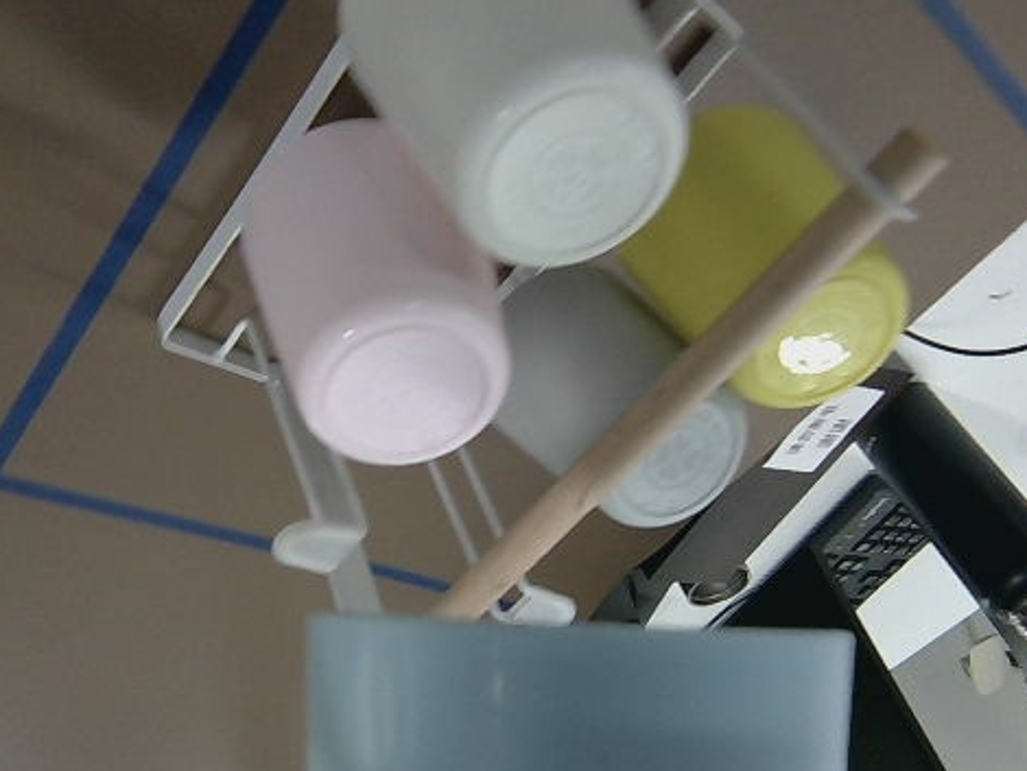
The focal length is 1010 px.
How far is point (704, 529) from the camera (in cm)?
73.6
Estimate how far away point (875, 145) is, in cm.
46.3
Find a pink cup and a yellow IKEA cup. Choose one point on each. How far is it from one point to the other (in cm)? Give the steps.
Pink cup: pixel (379, 298), depth ~ 24.7 cm
Yellow IKEA cup: pixel (752, 184), depth ~ 30.6 cm
Difference in the image plane ~ 11.7 cm
Depth difference = 30.6 - 24.7 = 5.9 cm
Straight-line distance = sqrt(difference in the image plane**2 + depth difference**2) = sqrt(11.7**2 + 5.9**2) = 13.1 cm
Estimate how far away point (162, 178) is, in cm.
37.1
